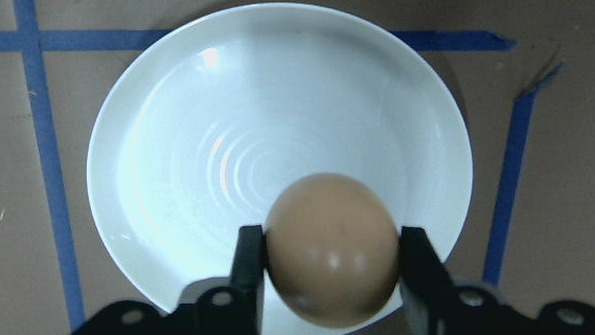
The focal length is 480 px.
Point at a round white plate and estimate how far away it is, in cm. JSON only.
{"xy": [208, 139], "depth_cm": 23.8}
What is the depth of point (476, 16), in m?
0.224
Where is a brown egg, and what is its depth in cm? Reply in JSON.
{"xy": [330, 247], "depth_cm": 13.4}
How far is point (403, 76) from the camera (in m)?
0.222
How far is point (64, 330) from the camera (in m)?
0.286
